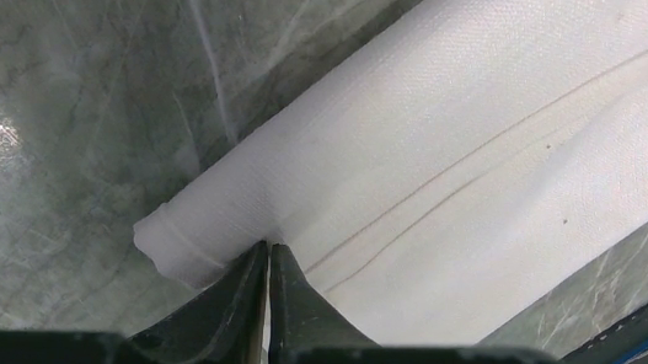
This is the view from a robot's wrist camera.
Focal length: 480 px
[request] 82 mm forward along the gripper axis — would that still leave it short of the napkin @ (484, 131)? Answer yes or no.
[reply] No.
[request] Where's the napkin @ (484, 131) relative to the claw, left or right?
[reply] right
